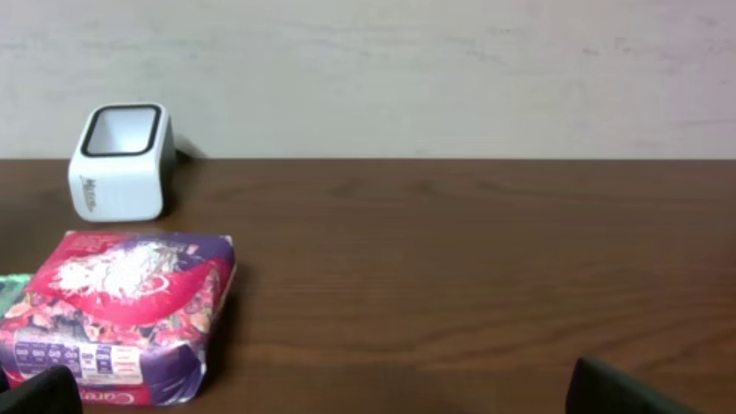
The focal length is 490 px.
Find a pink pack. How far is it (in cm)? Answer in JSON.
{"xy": [109, 316], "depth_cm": 27.7}
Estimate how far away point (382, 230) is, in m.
0.46
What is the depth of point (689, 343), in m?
0.32
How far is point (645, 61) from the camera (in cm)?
54.0
